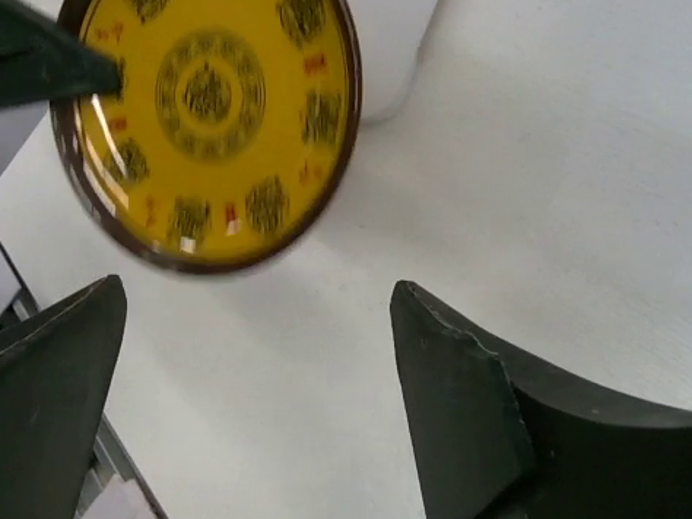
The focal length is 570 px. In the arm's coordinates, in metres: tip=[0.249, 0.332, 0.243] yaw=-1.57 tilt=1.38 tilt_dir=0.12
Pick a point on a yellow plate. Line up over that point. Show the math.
Yellow plate: at (213, 160)
Where the gripper would land: (471, 412)
Offset right in the picture ≈ -0.056 m
Offset up in the picture ≈ 0.086 m
Picture right, in the arm's axes = (cos(yaw), sin(yaw)) = (cos(-1.57), sin(-1.57)) = (0.001, -1.000)
Picture up, in the arm's axes = (-sin(yaw), cos(yaw)) = (1.000, 0.001)
Move = offset right * picture right + offset up * picture up = -0.056 * (0.001, -1.000) + 0.086 * (1.000, 0.001) = (0.086, 0.056) m
New position = tip + move = (0.249, 0.332) + (0.086, 0.056) = (0.335, 0.388) m
Distance to move = sqrt(0.086^2 + 0.056^2) = 0.103 m
Already lined up (within 0.02 m)? 0.103 >= 0.02, so no
